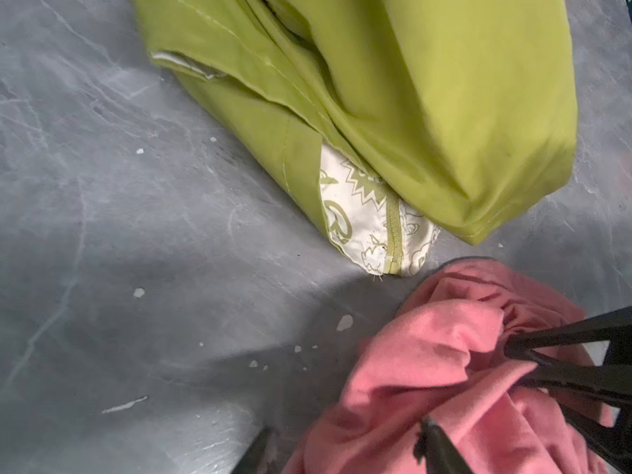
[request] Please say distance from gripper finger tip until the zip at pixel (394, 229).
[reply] 0.155 metres away.
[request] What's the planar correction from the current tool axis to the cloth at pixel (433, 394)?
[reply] Shift 0.040 metres to the right and 0.036 metres down.
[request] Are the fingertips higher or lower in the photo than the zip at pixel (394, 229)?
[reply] The fingertips are lower in the photo.
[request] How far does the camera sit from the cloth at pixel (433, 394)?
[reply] It's 0.156 metres away.
